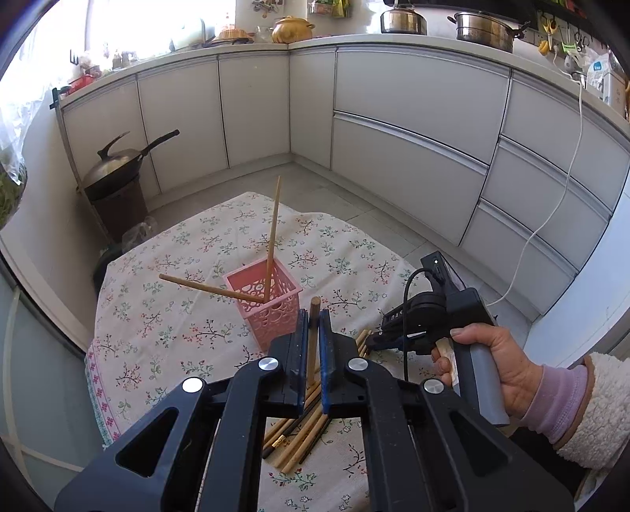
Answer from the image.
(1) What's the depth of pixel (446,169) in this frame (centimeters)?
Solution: 68.5
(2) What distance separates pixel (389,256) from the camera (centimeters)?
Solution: 46.9
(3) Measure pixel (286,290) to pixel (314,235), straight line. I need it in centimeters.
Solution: 21.6
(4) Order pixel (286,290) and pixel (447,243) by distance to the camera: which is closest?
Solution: pixel (286,290)
